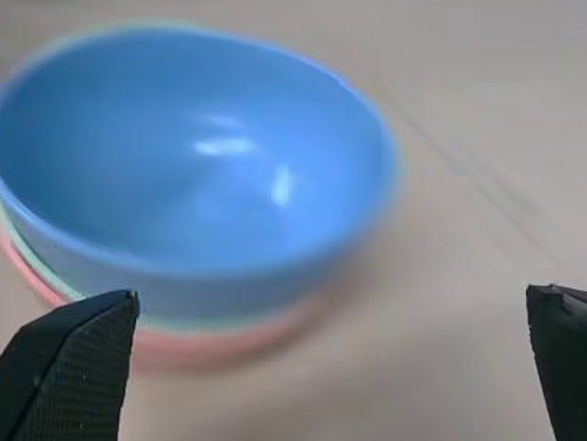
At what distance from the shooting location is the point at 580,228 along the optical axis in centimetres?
34.7

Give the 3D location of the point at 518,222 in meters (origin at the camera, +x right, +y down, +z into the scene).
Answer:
(0.131, 0.001, 0.336)

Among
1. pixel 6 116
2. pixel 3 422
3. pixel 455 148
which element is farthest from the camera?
pixel 455 148

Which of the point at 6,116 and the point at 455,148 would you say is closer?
the point at 6,116

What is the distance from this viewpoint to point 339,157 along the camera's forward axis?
9.97 inches

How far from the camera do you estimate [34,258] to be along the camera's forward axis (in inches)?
7.56

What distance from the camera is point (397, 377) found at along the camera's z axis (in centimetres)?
23.8

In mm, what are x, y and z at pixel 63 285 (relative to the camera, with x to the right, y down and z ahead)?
(-78, 22, 191)

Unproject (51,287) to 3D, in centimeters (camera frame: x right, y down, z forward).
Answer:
(-8.6, 2.4, 20.1)

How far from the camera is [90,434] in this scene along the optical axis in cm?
7.7

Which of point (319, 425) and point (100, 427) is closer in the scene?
point (100, 427)

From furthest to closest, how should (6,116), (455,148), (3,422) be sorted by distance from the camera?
1. (455,148)
2. (6,116)
3. (3,422)

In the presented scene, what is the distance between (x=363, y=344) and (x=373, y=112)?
9.9 cm

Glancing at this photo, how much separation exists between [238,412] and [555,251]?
0.688 feet

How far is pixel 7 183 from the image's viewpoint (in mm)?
202

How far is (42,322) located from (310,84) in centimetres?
19.9

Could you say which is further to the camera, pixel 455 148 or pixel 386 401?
pixel 455 148

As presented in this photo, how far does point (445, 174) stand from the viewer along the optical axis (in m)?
0.350

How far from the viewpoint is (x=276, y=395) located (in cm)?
22.1

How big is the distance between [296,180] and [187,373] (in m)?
0.099

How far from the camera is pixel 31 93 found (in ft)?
0.709

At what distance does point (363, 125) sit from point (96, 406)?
0.619 ft

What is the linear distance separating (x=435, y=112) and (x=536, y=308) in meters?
0.312
